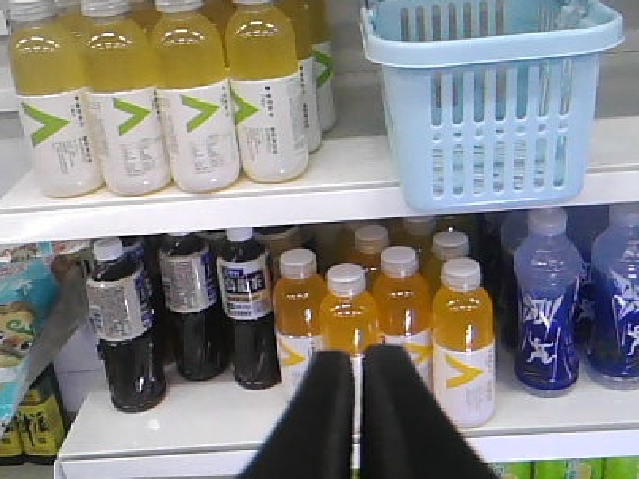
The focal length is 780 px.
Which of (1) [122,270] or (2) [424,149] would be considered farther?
(1) [122,270]

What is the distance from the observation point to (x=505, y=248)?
0.900 meters

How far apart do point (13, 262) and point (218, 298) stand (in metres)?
0.331

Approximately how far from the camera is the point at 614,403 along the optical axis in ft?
2.836

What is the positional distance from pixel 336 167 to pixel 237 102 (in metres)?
0.120

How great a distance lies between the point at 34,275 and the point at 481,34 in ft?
2.123

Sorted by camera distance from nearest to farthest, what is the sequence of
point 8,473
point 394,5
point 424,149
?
point 424,149, point 394,5, point 8,473

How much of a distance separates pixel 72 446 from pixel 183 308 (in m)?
0.188

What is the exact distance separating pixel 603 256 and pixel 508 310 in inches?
5.35

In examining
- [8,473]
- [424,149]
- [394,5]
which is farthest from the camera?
[8,473]

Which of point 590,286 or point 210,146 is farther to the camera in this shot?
point 590,286

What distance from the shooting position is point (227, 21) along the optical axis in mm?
702

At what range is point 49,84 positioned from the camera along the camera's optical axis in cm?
70.1

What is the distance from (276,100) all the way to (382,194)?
12.9 centimetres

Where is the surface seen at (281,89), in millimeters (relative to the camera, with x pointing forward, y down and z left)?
(696, -134, 34)

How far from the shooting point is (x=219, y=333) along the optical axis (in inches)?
37.60

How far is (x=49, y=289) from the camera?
40.77 inches

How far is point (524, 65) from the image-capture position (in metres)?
0.575

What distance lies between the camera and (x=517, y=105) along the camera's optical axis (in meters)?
0.595

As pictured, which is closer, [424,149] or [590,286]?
[424,149]

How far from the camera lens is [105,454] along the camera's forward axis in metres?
0.875

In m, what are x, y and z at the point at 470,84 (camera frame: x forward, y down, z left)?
(0.584, -0.117, -0.114)

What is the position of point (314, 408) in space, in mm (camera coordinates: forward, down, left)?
(101, 22, 1)
